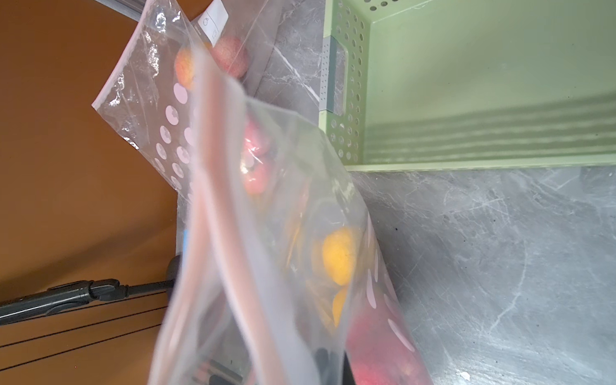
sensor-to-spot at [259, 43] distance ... 535mm
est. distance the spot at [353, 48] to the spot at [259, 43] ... 250mm
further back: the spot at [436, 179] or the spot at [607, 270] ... The spot at [436, 179]
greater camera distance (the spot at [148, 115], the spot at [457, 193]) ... The spot at [148, 115]
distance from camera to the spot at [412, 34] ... 337mm
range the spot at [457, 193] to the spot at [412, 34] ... 188mm
